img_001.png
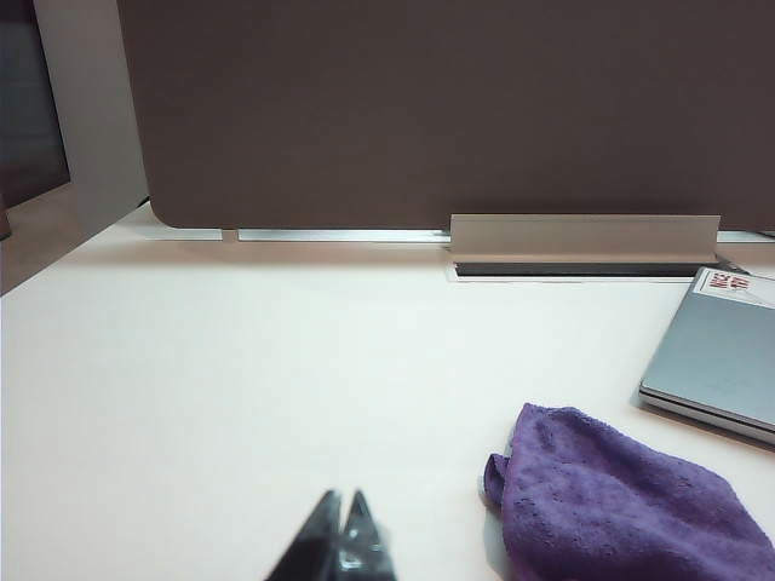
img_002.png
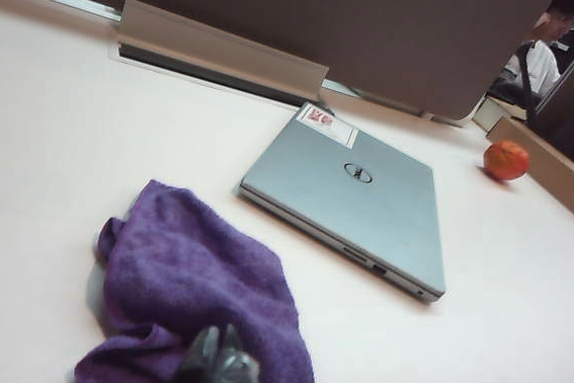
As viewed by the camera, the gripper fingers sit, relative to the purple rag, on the right.
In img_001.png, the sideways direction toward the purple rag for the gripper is right.
